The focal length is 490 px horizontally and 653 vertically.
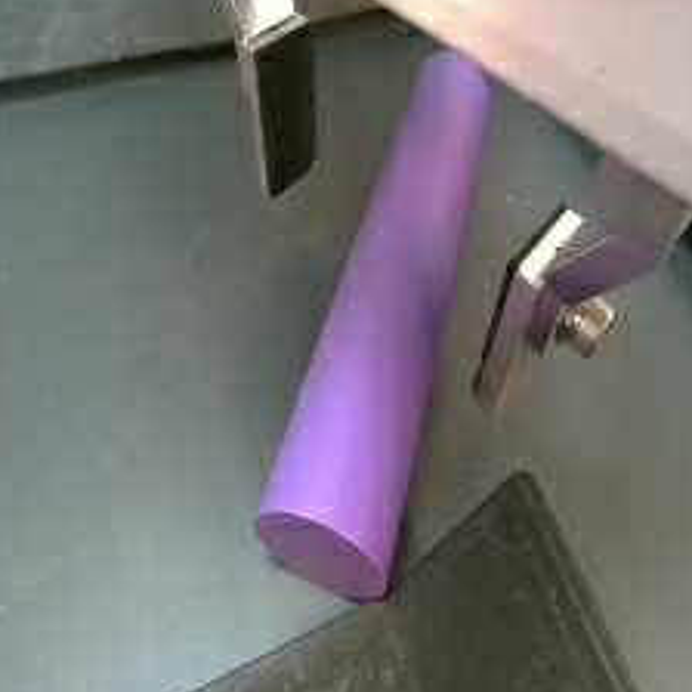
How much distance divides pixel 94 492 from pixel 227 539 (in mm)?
39

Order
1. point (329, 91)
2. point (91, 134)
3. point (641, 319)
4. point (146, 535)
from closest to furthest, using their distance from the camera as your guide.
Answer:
1. point (146, 535)
2. point (641, 319)
3. point (91, 134)
4. point (329, 91)

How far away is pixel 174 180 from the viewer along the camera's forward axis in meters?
0.20

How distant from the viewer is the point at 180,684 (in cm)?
11.2

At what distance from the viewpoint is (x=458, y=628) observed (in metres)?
0.10

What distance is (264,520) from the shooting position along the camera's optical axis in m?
0.11

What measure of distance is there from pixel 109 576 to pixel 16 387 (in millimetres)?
59

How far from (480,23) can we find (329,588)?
0.324 feet

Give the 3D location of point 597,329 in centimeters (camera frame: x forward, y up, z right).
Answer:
(10.7, 0.3, 5.6)

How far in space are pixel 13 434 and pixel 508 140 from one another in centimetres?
20.4

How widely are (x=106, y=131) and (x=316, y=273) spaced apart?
0.363 feet

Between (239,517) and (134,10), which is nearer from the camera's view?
(239,517)

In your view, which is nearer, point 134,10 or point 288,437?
point 288,437

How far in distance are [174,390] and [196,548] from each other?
0.130ft

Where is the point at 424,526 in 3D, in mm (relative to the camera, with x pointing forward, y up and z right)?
(131, -37, 22)

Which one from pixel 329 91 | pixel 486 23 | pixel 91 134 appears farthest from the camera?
pixel 329 91

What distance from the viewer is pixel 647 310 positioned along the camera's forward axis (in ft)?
0.56

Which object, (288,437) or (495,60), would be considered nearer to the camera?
(495,60)

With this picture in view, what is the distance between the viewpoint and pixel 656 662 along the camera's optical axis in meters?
0.12

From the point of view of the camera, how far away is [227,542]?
12.8 centimetres

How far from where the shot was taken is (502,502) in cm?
9.9

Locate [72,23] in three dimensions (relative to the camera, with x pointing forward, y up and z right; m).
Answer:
(0.215, 0.107, -0.120)

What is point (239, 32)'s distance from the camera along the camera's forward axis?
0.14 meters
